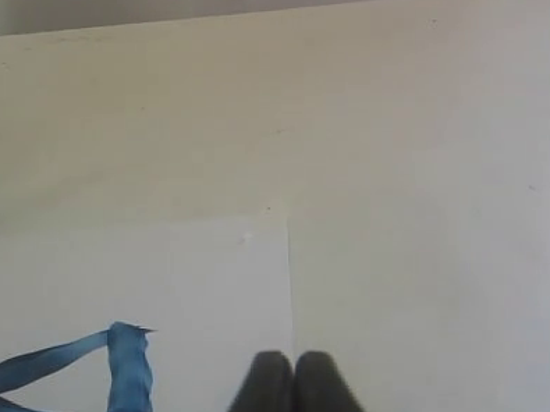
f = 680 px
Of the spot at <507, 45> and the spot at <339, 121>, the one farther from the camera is the spot at <507, 45>.
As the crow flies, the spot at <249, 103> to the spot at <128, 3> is 29.6 centimetres.
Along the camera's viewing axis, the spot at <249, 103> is 55.7 centimetres out.
